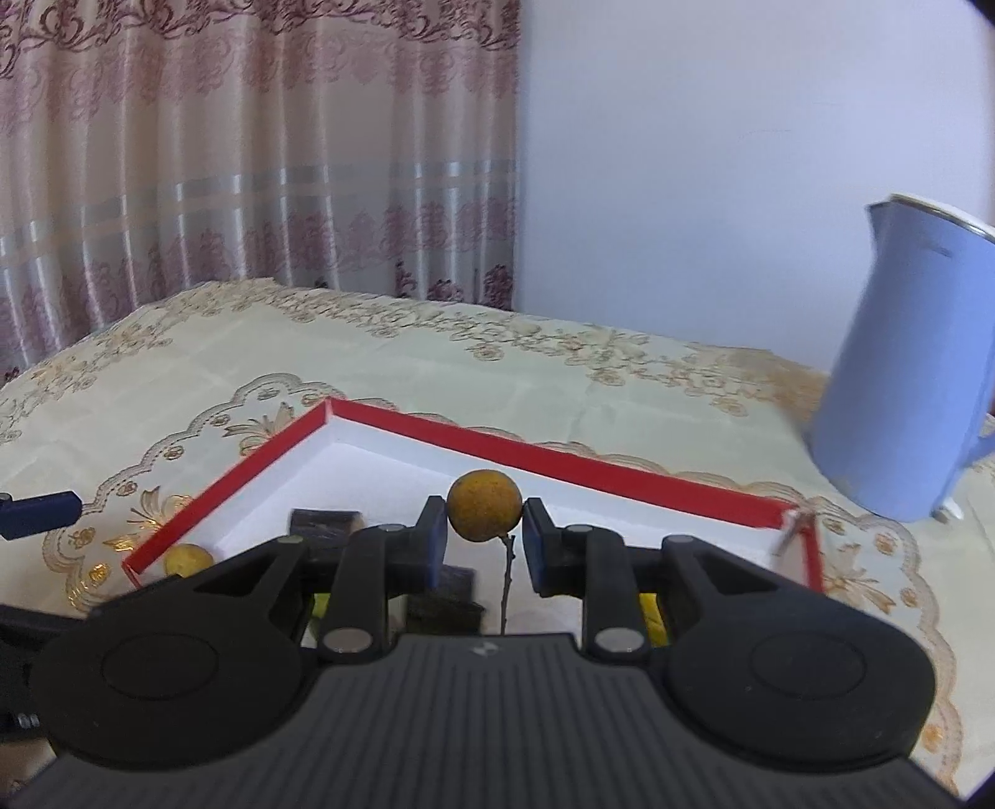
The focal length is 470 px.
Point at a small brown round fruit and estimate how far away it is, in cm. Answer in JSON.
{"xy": [485, 498], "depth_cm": 13.5}
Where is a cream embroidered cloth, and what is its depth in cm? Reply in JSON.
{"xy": [140, 414], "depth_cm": 34.9}
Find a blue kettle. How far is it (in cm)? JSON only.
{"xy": [879, 459], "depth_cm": 25.0}
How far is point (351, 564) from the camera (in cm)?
7.8
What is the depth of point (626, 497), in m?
0.255
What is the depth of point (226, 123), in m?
0.687
